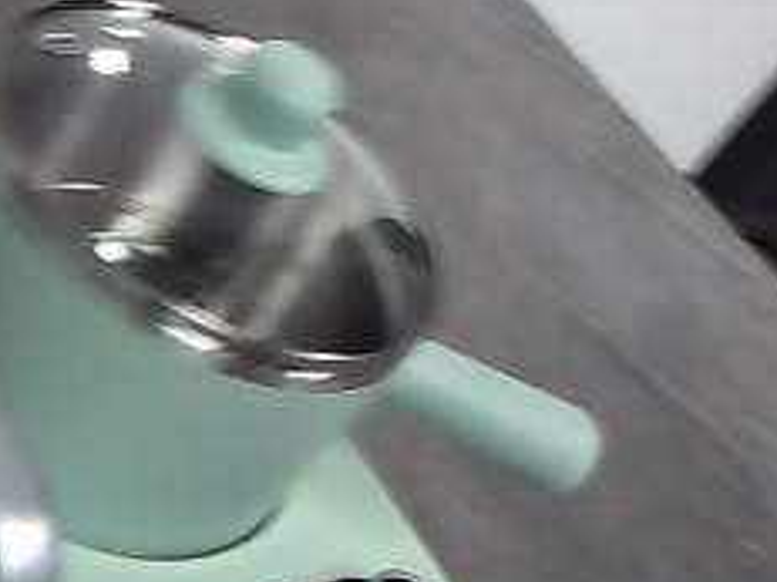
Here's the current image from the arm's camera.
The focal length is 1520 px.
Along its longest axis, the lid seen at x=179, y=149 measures 15.3 cm.
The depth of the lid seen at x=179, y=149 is 44.5 cm.
